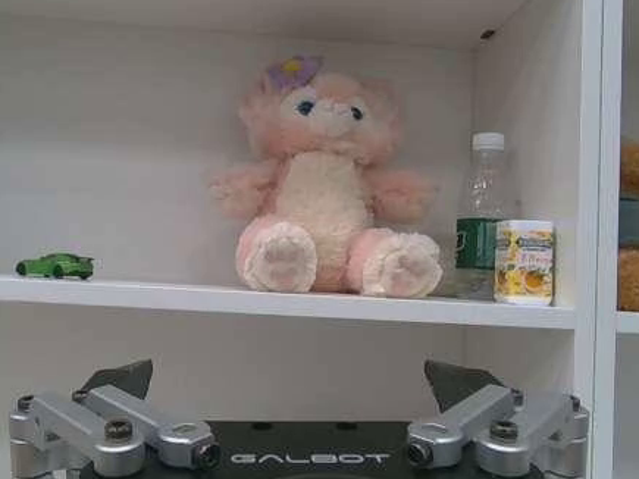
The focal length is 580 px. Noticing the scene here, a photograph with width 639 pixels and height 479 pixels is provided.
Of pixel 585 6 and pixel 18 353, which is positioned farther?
pixel 18 353

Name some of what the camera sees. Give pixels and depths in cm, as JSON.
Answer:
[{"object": "small yellow-labelled jar", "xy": [526, 262], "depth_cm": 55.8}, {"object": "white shelf", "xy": [241, 299], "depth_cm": 48.2}]

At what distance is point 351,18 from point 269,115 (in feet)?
0.537

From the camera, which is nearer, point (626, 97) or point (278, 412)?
point (278, 412)

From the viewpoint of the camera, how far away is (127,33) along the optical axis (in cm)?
71.0

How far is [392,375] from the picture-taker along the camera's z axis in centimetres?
74.3

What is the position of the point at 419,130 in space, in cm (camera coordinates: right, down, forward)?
(12.8, -14.2, 76.3)

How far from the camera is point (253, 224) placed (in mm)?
562

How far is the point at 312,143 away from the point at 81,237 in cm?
31.1

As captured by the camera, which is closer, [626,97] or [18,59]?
[18,59]

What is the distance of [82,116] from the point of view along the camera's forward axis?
2.287ft

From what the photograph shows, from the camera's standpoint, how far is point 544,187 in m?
0.595

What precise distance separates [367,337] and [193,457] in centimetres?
63.0

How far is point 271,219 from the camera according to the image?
0.555 meters

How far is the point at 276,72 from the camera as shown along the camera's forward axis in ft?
2.183

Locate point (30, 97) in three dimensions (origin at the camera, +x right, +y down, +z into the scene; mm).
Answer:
(-363, -178, 688)

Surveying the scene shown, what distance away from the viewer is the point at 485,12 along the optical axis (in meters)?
0.673

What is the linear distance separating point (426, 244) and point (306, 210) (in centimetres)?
12.8
